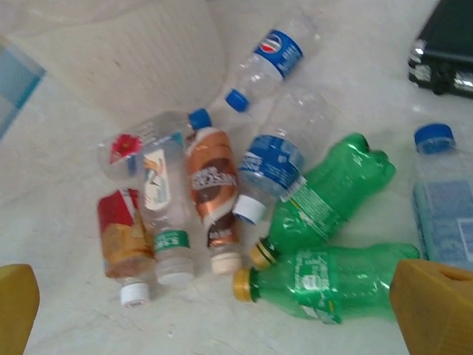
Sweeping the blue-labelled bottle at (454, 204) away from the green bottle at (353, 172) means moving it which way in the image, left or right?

Right

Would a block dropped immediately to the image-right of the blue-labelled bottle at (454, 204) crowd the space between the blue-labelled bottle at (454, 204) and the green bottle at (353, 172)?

No

